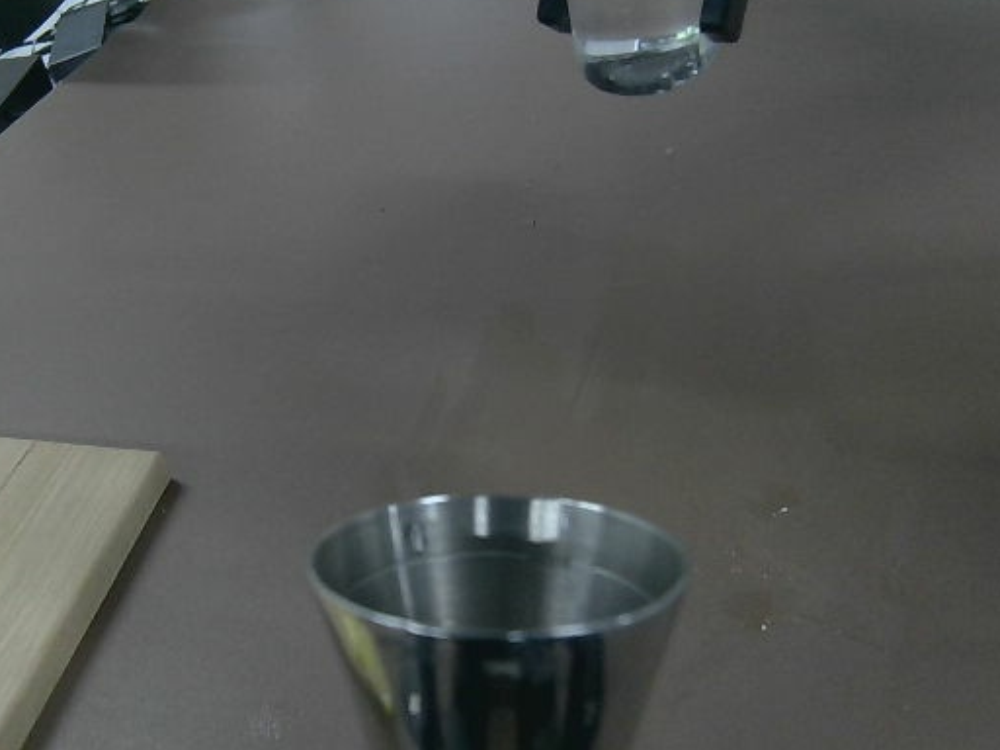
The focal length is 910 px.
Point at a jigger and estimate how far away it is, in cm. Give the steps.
Position in the image: (500, 729)
Edges: (348, 670), (655, 670)
Apparent span = 655 − 348 = 307 px
True span ≈ 3.6 cm
Depth = focal length × true span ÷ apparent span = 910 × 3.6 ÷ 307 = 10.7 cm
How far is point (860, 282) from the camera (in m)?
0.453
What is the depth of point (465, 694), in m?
0.098
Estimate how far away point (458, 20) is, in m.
0.786
